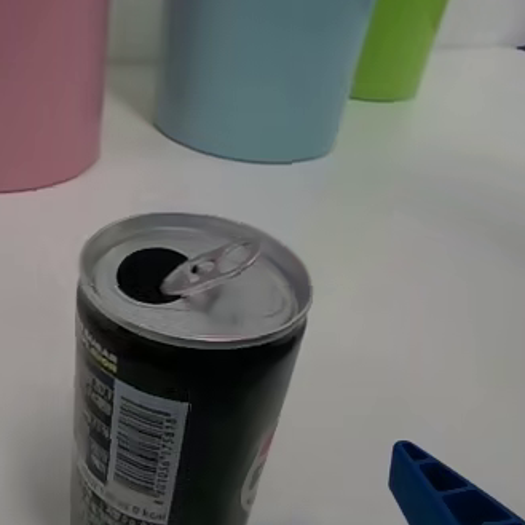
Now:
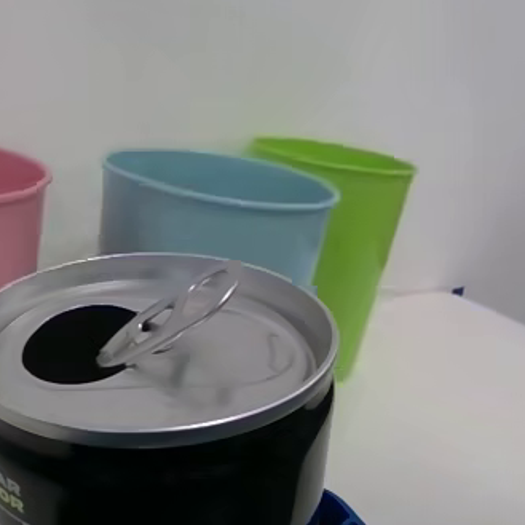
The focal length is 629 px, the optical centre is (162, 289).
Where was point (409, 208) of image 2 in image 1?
out of view
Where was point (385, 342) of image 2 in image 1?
[447, 80]
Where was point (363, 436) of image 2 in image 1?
[428, 137]
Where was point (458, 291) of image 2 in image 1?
[523, 48]
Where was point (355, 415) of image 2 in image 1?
[419, 124]
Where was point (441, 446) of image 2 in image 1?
[507, 146]
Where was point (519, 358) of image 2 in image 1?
out of view
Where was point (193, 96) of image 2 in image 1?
out of view
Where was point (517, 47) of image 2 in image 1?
out of view
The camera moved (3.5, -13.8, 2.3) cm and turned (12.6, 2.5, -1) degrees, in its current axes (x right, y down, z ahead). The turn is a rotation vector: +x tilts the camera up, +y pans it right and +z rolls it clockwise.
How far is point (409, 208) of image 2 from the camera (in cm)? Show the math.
Same point in image 1: out of view, so can't triangulate
Depth ≈ 83.7 cm
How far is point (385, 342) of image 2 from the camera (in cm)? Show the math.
Same point in image 1: (447, 80)
Lens distortion: small
Without the rotation = (447, 80) rotated by (-12.6, -2.5, 1) degrees = (405, 232)
Disparity in y = 232 − 342 = -110 px
Pixels from centre = 232 − 289 = -57 px
Depth = (focal length × move down − pixels from centre × move ahead) ÷ disparity = (629 × (-13.8) − (-57) × 2.3) ÷ (-110) = (-8680.2 − (-131.1)) ÷ (-110) = -8549.1 ÷ (-110) = 77.7 cm
